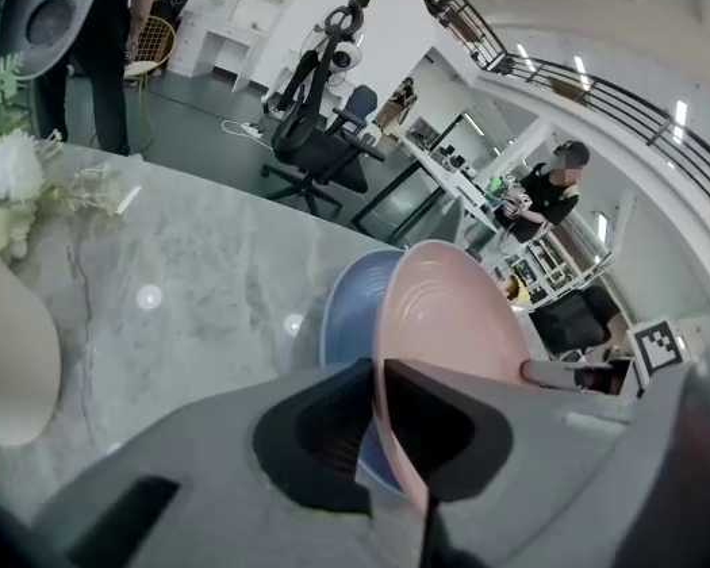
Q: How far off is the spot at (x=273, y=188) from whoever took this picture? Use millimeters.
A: 1269 mm
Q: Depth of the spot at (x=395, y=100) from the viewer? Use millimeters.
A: 3405 mm
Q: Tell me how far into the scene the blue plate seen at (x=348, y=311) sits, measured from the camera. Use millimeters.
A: 182 mm
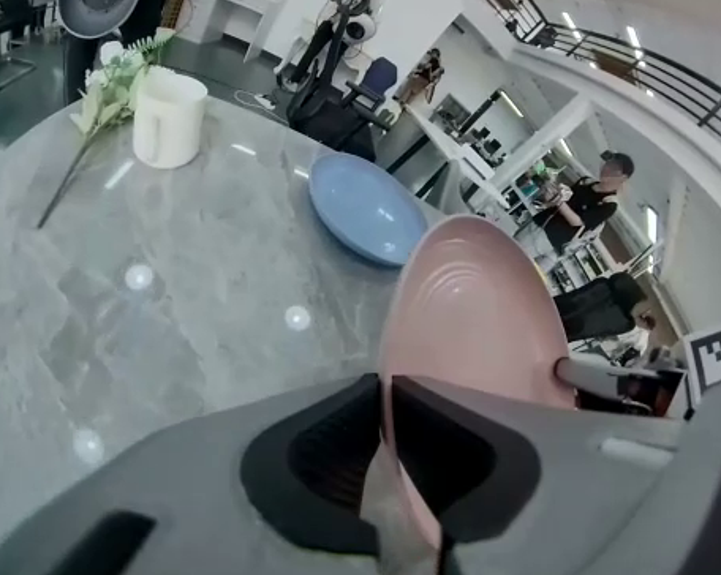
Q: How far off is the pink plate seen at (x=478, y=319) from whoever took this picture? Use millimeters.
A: 168 mm
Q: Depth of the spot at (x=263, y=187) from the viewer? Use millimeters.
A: 309 mm
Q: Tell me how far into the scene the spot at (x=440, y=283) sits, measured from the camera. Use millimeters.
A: 154 mm
